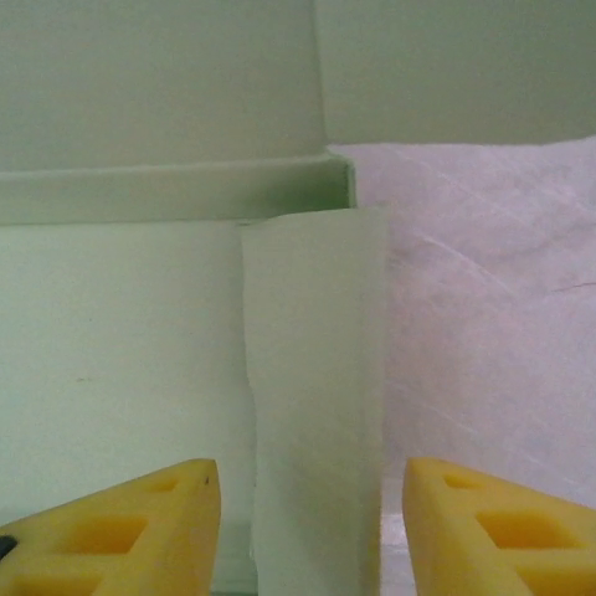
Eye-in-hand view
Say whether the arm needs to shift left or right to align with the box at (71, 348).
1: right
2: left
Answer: 2
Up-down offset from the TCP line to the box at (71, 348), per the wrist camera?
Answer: 0.2 inches up
